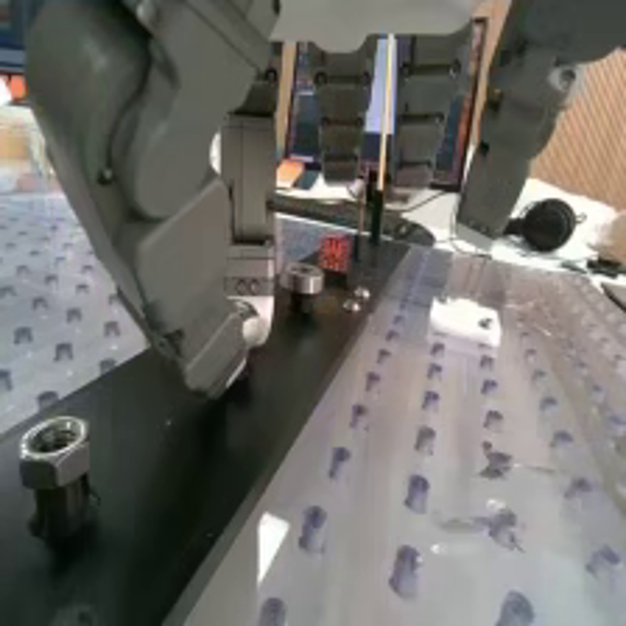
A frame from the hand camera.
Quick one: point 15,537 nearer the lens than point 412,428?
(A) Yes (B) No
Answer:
A
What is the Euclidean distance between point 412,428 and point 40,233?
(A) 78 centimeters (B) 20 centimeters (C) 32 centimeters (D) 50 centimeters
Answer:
C
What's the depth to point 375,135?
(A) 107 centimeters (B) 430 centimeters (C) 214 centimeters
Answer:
A
